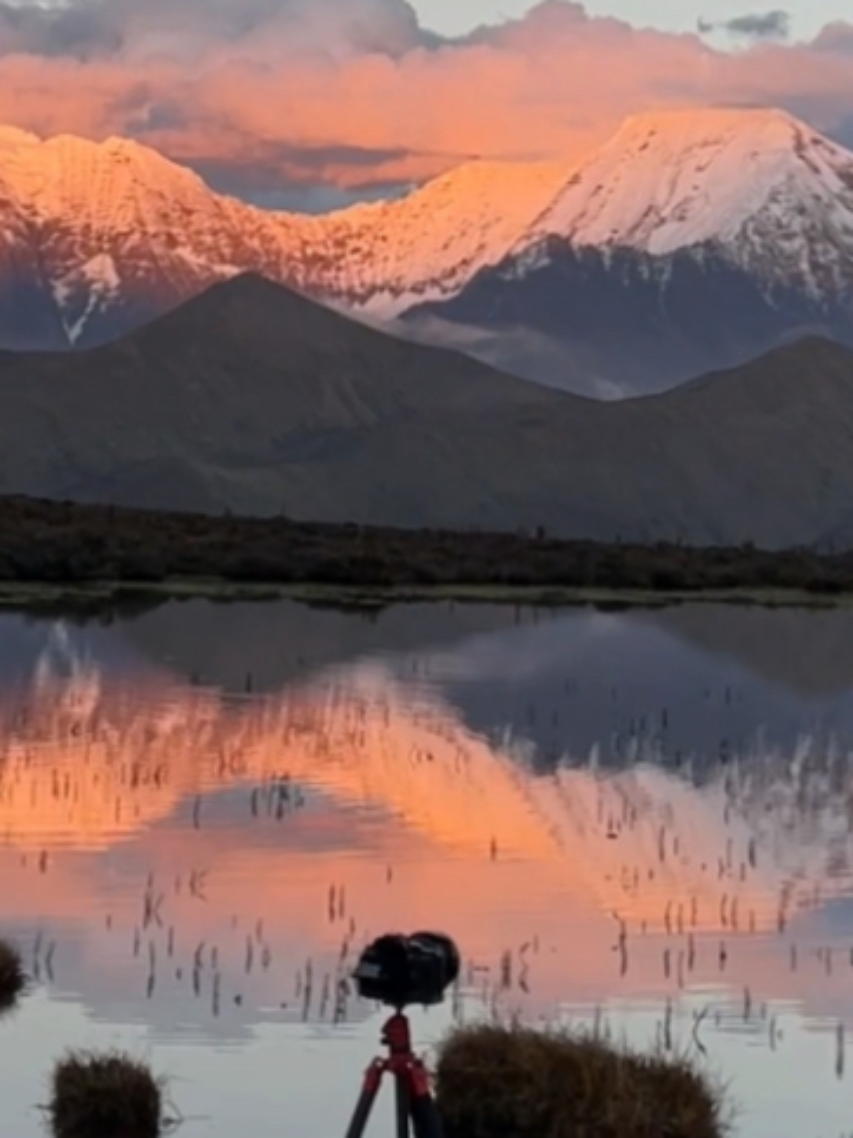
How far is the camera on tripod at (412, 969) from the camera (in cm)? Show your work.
Opposite edges: (352, 971), (459, 970)
True span ≈ 33.4 cm
Span in pixels = √((459 − 352)² + (971 − 970)²) = 107 px
Focal length ≈ 3190 px
Distance from the camera = focal length × true span ÷ span in pixels = 3190 × 33.4 ÷ 107 = 995.8 cm
